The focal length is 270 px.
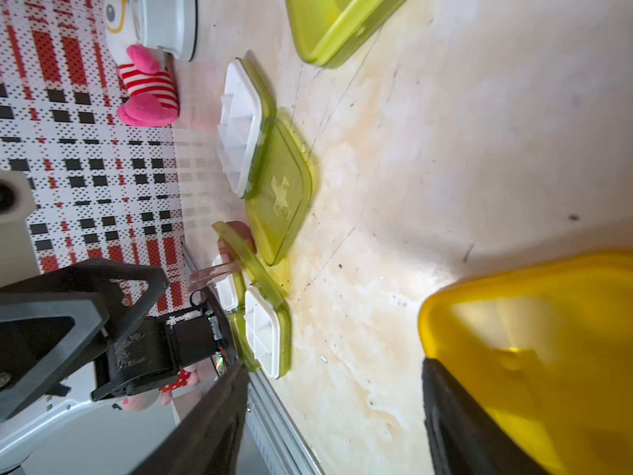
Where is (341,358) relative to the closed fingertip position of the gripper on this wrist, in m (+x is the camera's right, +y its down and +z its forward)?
(0.011, 0.027, 0.085)

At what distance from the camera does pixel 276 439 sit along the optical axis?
12.24 inches

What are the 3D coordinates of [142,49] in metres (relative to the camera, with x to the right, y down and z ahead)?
(-0.255, -0.258, 0.403)

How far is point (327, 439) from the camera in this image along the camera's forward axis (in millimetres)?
214

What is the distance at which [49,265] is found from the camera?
55.8 cm

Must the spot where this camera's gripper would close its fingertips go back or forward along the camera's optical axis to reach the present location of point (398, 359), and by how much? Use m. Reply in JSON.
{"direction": "forward", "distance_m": 0.041}

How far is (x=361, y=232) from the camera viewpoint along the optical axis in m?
0.145

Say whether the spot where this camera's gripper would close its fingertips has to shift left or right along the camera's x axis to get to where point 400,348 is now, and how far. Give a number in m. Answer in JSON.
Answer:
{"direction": "right", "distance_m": 0.037}

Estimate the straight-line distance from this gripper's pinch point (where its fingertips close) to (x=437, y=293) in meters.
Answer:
0.053

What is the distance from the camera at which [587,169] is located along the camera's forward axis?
0.068 meters

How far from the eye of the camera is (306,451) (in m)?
0.249

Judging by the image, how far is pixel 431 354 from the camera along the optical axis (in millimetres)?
101

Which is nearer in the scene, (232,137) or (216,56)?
(232,137)

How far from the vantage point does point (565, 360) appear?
0.071 m

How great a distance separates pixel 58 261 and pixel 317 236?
0.642 meters

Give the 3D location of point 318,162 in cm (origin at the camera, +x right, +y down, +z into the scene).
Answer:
(0.2, -4.5, 16.8)

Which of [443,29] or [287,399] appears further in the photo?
[287,399]

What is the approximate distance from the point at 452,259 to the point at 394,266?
3.1cm

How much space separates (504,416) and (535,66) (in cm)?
9.9

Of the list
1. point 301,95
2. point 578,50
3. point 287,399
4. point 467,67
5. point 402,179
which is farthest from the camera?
point 287,399

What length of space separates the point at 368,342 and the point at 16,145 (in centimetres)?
66.5

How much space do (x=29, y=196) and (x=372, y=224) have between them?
24.2 cm

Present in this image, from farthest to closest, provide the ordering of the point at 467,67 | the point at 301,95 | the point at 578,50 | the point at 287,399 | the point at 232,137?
the point at 287,399, the point at 232,137, the point at 301,95, the point at 467,67, the point at 578,50

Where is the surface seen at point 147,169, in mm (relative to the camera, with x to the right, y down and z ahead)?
(-366, -138, 601)

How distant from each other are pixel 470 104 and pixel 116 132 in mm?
666

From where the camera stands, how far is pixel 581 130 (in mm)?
68

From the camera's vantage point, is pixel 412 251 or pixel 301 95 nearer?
pixel 412 251
